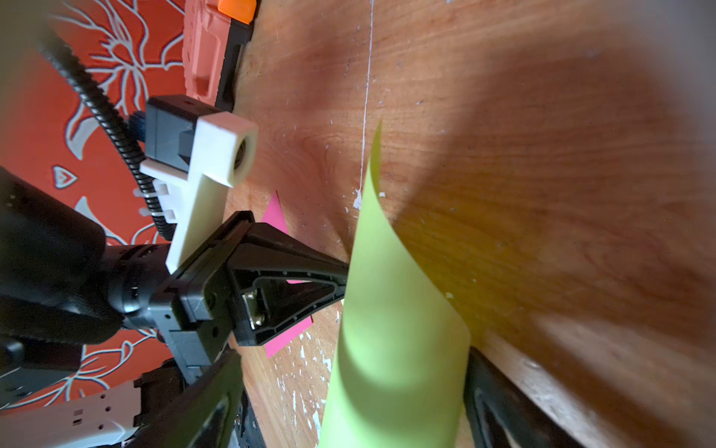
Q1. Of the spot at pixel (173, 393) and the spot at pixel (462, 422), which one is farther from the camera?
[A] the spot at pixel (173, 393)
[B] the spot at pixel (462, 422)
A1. A

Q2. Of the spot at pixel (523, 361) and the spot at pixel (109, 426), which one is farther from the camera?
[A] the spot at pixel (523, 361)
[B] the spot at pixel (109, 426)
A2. B

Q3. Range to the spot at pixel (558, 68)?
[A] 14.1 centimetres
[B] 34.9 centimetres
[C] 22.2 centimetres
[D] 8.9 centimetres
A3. D

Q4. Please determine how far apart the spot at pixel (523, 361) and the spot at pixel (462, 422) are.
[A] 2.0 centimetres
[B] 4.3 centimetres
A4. B

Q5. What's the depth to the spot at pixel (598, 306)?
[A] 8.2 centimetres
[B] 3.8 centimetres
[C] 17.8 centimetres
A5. A

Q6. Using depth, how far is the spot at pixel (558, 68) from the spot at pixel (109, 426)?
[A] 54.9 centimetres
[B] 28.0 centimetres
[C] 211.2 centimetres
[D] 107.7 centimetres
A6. A

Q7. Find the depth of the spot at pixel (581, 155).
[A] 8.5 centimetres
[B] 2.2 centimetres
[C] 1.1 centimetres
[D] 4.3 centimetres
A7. A

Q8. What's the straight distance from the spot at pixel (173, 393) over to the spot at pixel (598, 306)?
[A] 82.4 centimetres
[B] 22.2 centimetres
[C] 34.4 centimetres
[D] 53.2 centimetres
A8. D

